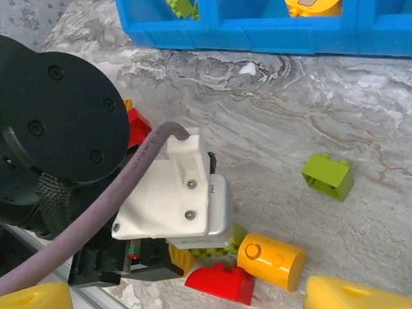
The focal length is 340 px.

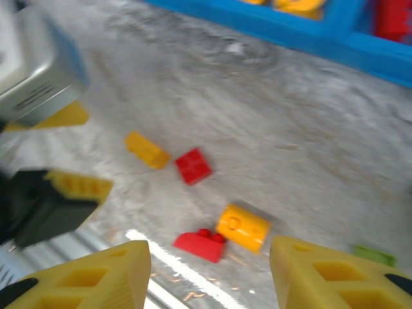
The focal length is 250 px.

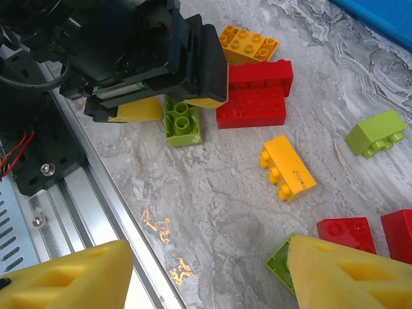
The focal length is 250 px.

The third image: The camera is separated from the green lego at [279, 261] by 180 millimetres.
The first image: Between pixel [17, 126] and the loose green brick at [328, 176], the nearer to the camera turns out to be pixel [17, 126].
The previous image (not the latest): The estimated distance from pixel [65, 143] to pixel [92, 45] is 163 millimetres.
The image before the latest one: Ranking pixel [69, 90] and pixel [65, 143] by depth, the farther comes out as pixel [65, 143].
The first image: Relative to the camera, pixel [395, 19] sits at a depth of 274 millimetres.
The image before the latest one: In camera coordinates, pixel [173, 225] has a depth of 285 millimetres.
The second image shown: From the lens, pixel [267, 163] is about 276 millimetres away.
